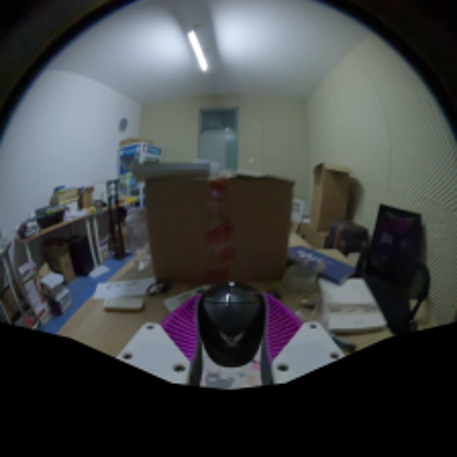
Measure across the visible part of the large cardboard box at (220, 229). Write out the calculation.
Physical span: about 40.0 cm
Edges: (148, 228), (287, 231)
Span in pixels = sqrt((287 - 148)^2 + (231 - 228)^2) = 139 px
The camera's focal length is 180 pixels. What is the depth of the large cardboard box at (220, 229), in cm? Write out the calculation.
Distance = focal length * physical span / span in pixels = 180 * 40.0 / 139 = 51.8 cm
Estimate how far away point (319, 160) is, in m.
2.884
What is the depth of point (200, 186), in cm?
45.4
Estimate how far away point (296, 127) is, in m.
3.316
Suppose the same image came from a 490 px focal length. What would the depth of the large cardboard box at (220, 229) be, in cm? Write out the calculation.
Distance = focal length * physical span / span in pixels = 490 * 40.0 / 139 = 141.0 cm
